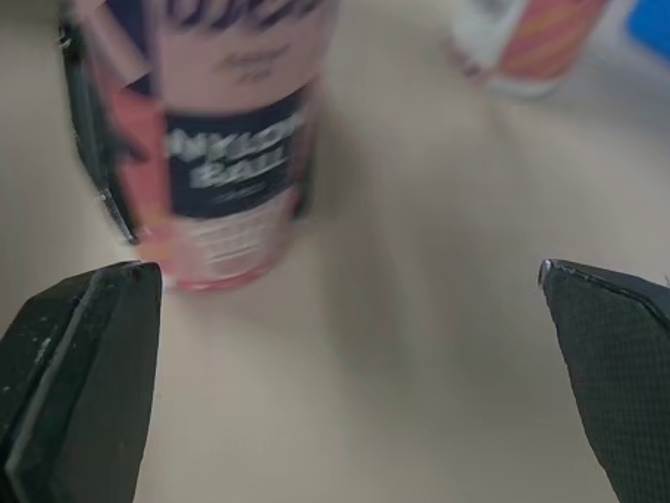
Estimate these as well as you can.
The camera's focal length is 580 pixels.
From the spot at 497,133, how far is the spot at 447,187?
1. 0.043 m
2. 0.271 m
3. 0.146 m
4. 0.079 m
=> 1
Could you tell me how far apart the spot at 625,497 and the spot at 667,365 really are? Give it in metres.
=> 0.022 m
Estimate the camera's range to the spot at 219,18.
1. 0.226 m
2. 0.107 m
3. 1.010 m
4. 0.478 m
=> 2
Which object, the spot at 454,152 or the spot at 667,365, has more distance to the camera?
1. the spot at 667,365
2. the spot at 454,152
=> 2
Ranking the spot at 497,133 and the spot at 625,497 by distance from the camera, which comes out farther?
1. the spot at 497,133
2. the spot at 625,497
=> 1
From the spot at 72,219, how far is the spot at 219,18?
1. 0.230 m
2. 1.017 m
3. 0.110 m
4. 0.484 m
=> 3
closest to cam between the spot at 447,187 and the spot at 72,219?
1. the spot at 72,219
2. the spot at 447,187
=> 1
